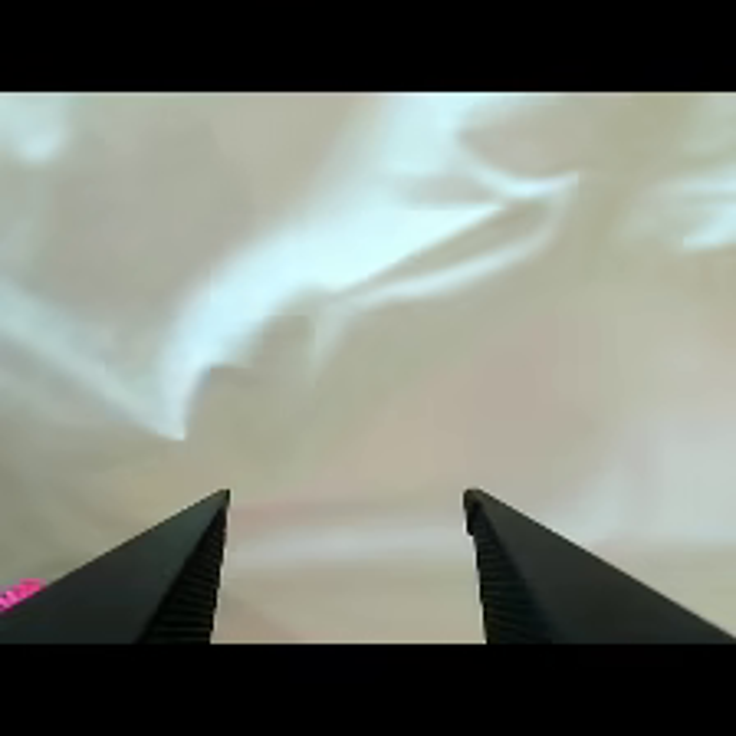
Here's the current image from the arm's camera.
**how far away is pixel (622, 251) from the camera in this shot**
about 31.4 centimetres

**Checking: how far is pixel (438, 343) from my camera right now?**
about 31.5 centimetres

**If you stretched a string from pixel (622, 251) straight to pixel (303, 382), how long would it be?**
about 13.7 centimetres

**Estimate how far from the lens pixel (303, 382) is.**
about 31.5 centimetres

